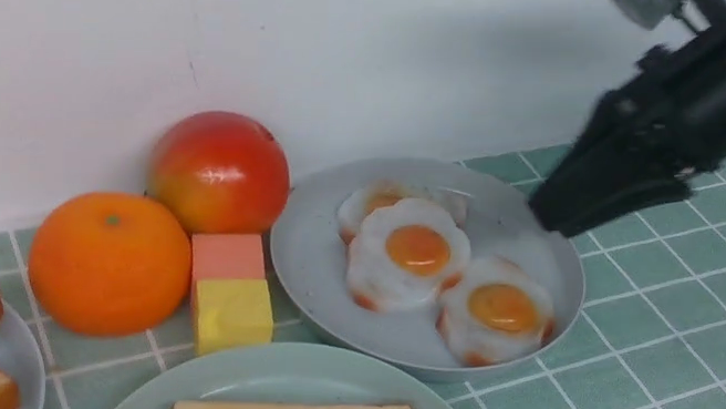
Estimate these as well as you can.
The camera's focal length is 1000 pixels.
Looking at this photo, what's the depth of the spot at pixel x=134, y=182? Answer: About 621 mm from the camera.
Tell me the distance from the viewpoint to the spot at pixel x=161, y=223. Answer: Approximately 537 mm.
In terms of distance to the camera, which is greater: the spot at pixel x=688, y=52 or the spot at pixel x=166, y=324? Answer: The spot at pixel x=166, y=324 is farther.
